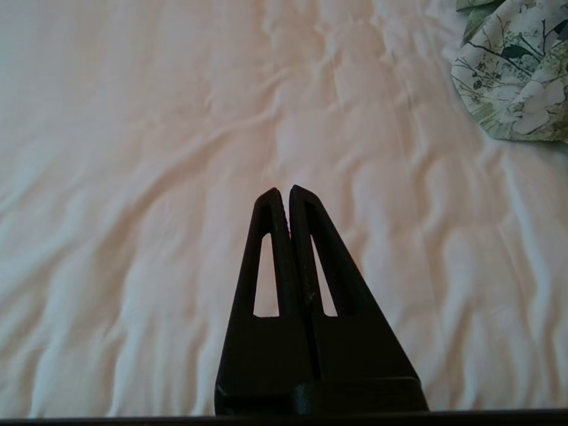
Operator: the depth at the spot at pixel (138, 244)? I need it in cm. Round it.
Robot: 30 cm
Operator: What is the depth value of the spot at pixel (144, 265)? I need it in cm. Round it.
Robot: 30 cm
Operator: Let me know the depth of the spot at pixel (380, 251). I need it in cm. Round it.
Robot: 30 cm
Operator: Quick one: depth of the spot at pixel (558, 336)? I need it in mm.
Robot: 270 mm
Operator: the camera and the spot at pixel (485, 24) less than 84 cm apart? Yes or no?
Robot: Yes
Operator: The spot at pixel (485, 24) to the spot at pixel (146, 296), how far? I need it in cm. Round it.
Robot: 38 cm
